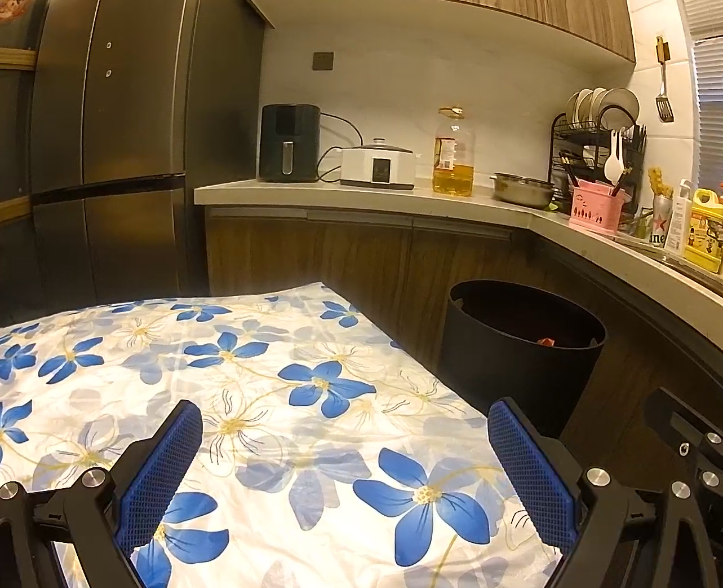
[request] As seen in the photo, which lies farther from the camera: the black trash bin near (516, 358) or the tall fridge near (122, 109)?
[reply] The tall fridge is more distant.
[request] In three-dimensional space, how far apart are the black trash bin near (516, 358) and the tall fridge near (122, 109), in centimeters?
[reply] I'd say 108.9 cm.
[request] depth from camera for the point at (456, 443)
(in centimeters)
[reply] Its depth is about 28.2 cm.
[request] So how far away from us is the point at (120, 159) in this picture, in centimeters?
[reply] Close to 76.3 cm.
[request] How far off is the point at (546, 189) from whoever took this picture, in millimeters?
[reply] Around 1182 mm.
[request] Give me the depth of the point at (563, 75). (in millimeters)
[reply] The point at (563, 75) sits about 1202 mm away.
